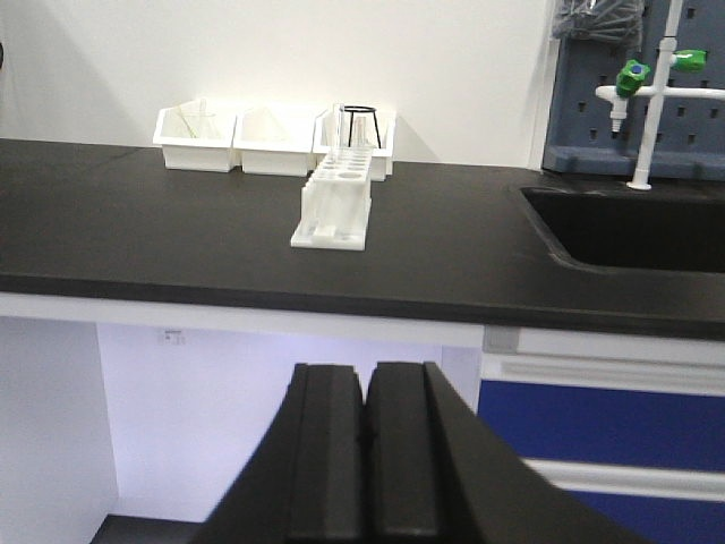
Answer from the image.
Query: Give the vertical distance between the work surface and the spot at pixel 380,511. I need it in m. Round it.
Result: 0.21m.
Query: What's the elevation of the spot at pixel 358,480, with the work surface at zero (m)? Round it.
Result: 0.21m.
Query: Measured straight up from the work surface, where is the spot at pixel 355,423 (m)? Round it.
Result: 0.20m.
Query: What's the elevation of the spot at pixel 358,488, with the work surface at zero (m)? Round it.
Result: 0.21m.
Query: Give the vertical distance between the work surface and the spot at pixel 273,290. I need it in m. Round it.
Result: 0.00m.
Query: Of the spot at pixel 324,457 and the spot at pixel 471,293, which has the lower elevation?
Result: The spot at pixel 471,293.
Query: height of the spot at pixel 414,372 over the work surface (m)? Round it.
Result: 0.20m.
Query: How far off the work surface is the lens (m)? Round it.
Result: 0.27m.
